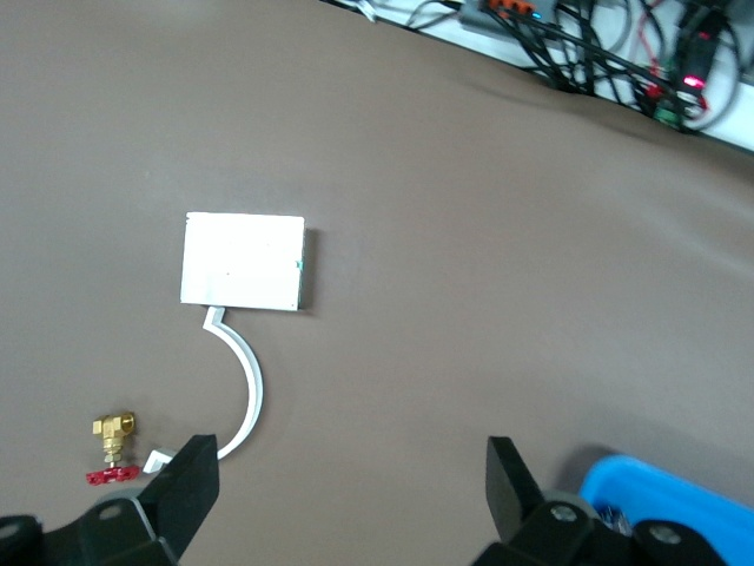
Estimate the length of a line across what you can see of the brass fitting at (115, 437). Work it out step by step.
Real span ≈ 4.8 cm
Opposite edges: (112, 416), (119, 459)
Span in the image = √((119 − 112)² + (459 − 416)²) = 44 px
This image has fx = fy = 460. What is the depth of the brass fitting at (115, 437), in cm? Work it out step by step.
Depth = focal length × real span / span in the image = 460 × 4.8 / 44 = 50.2 cm
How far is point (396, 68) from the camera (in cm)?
51.8
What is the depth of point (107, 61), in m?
0.55
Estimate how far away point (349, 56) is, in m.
0.52
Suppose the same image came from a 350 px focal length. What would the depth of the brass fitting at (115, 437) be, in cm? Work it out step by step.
Depth = focal length × real span / span in the image = 350 × 4.8 / 44 = 38.2 cm
